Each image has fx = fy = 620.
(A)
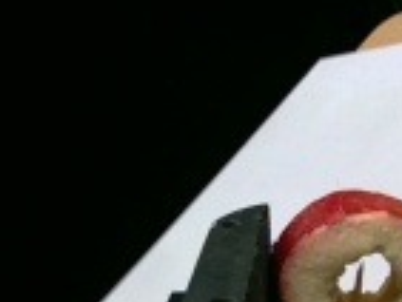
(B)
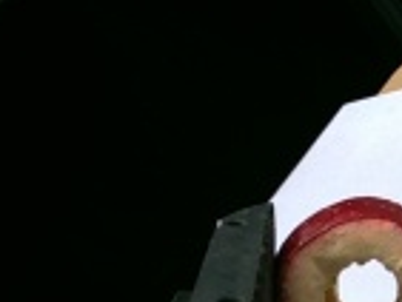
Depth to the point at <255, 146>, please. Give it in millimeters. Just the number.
1380
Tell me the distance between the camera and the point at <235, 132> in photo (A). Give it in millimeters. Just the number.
1381
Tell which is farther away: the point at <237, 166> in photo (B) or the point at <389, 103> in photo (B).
point at <237, 166> in photo (B)
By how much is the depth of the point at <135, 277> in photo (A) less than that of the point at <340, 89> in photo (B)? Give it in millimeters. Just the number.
940
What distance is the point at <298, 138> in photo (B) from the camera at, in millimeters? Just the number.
1418
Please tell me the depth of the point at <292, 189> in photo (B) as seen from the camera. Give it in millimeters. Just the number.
565
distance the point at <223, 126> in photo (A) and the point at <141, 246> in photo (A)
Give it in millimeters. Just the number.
311
